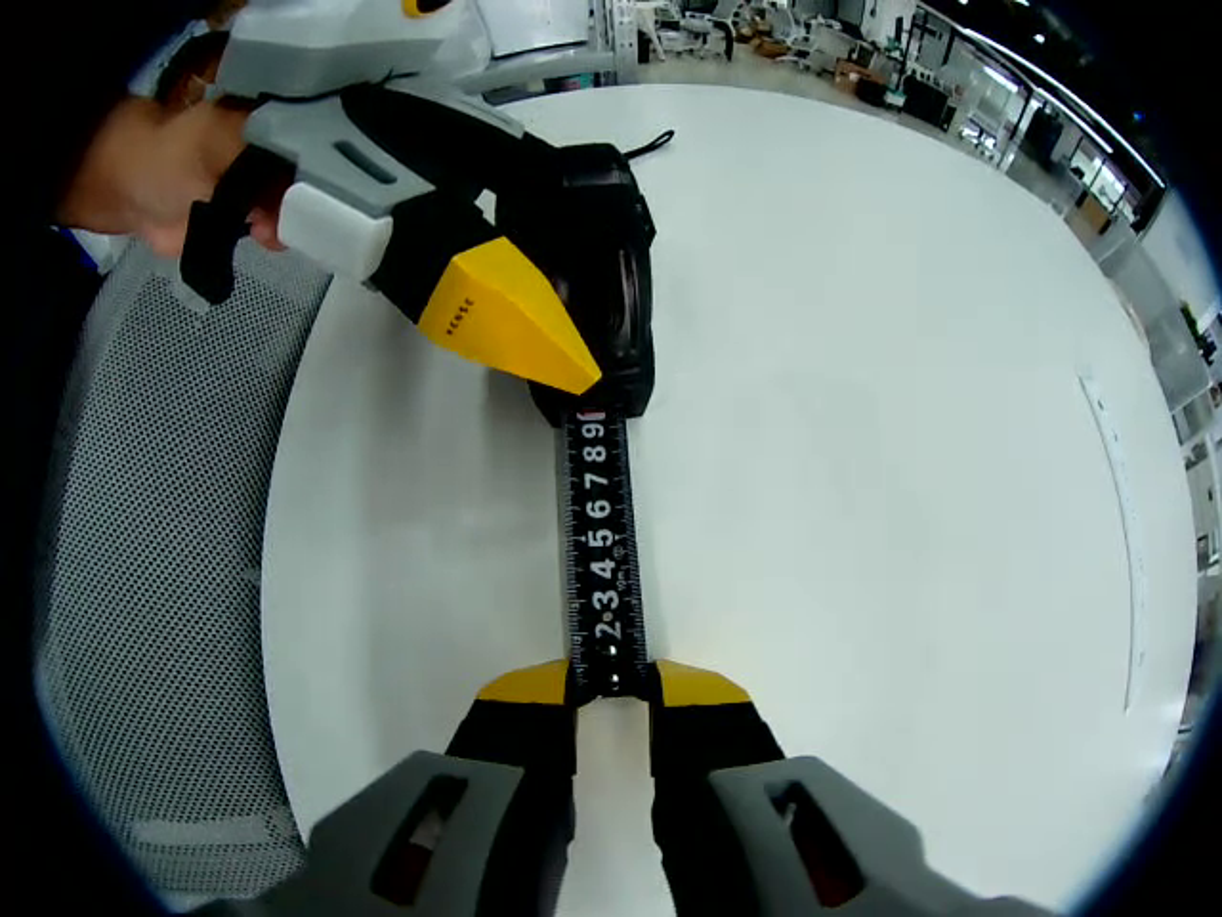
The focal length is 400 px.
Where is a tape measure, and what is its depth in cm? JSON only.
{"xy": [608, 654], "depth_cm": 11.3}
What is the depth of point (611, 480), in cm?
12.9
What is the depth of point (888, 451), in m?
0.15
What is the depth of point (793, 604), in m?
0.13
